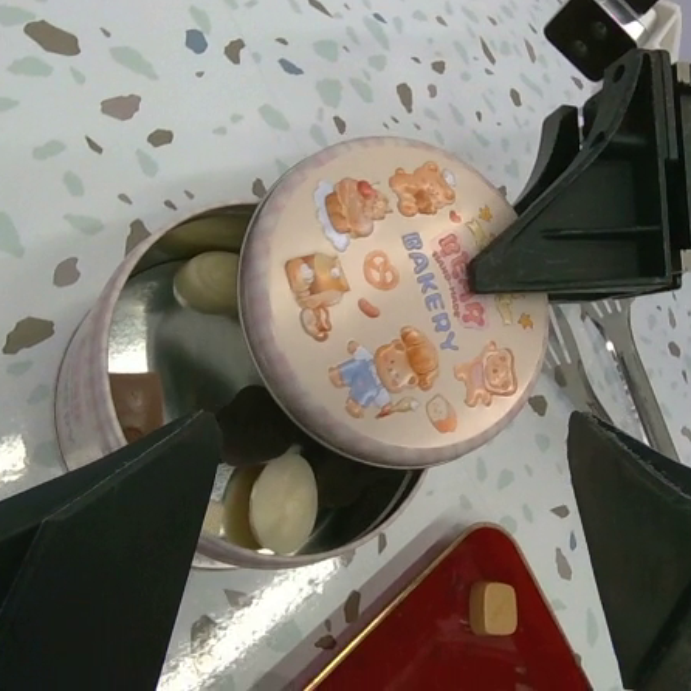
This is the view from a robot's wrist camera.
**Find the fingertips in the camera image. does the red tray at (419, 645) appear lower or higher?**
The red tray at (419, 645) is lower in the camera image.

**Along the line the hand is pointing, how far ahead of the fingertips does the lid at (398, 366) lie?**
For the fingertips to be even with the lid at (398, 366), the arm must advance 5.4cm.

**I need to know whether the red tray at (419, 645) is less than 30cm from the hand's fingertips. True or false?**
true

